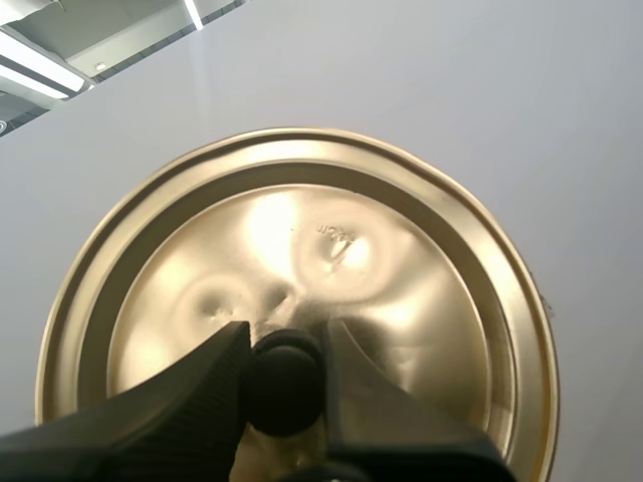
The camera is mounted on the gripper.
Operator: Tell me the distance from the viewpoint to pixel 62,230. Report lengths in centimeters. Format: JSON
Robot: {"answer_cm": 34.3}
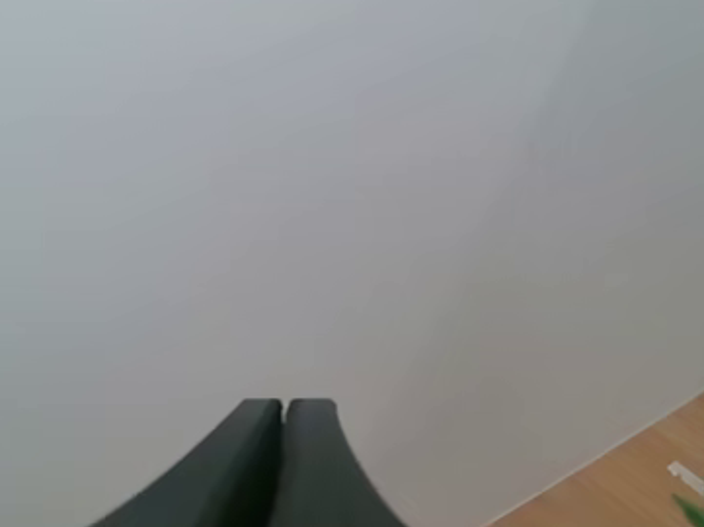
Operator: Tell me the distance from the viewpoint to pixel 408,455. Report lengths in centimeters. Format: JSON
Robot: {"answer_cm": 68.6}
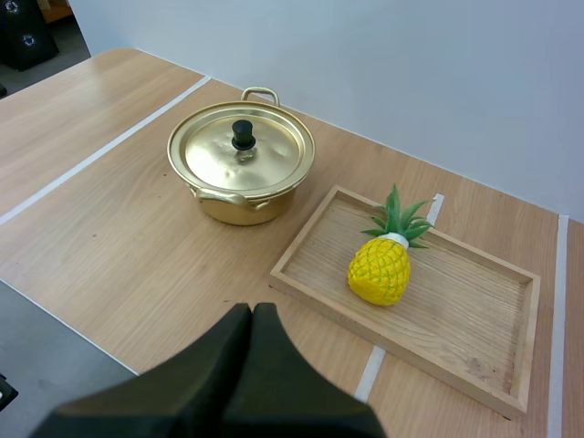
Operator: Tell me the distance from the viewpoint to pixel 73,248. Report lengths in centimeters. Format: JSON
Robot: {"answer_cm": 39.7}
